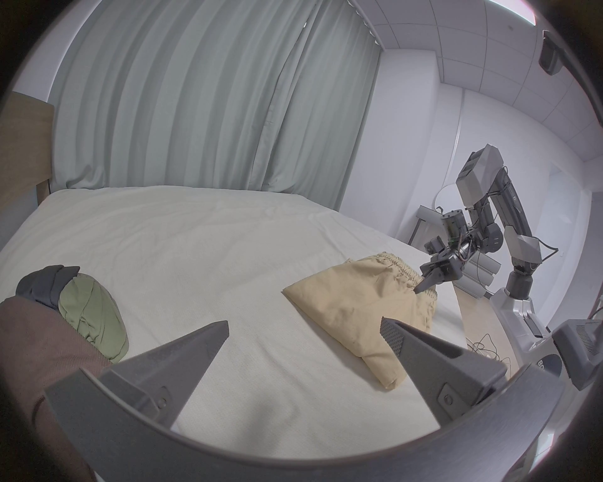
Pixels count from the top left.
Q1. farther from camera: pixel <343, 221> or pixel <252, 294>?
A1. pixel <343, 221>

Q2. Taking pixel <369, 311> as the closer one, how much farther is pixel <387, 172>? Use cm. Roughly is fine.
A2. 163

Q3. nearer the camera? pixel <399, 176> or pixel <418, 243>
A3. pixel <399, 176>

